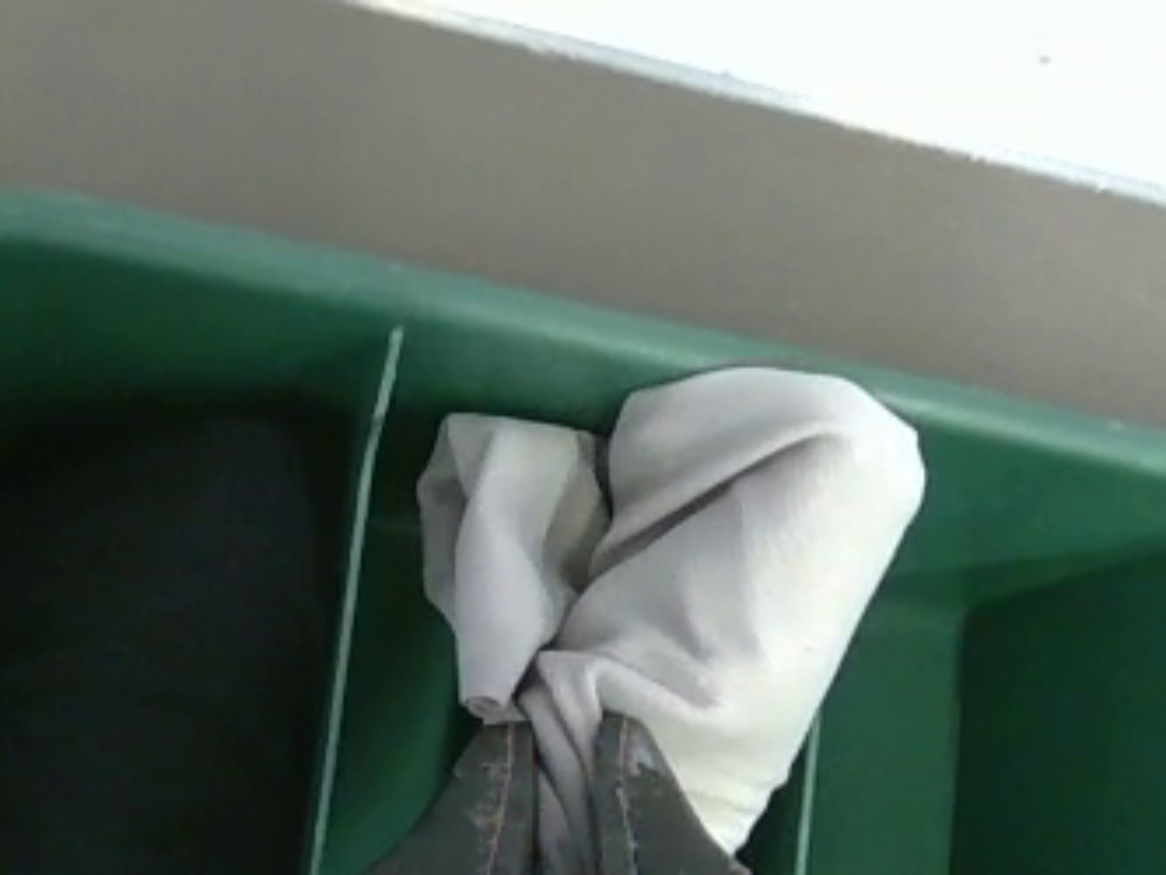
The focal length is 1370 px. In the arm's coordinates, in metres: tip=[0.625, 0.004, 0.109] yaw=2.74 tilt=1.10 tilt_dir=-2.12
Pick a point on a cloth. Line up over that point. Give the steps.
Cloth: at (691, 596)
Spot straight below the gripper: (435, 796)
Gap right in the picture ≈ 0.010 m
Gap up in the picture ≈ 0.016 m
Picture right, in the arm's axes = (cos(yaw), sin(yaw)) = (cos(2.74), sin(2.74)) = (-0.920, 0.391)
Picture up, in the arm's axes = (-sin(yaw), cos(yaw)) = (-0.391, -0.920)
Move = gap right × picture right + gap up × picture up = 0.010 × (-0.920, 0.391) + 0.016 × (-0.391, -0.920) = (-0.015, -0.011) m
Goal = tip + move = (0.625, 0.004) + (-0.015, -0.011) = (0.610, -0.007) m
Distance to move = √((-0.015)² + (-0.011)²) = 0.019 m
Lined up before moving (within 0.02 m)? 0.019 < 0.02, so yes
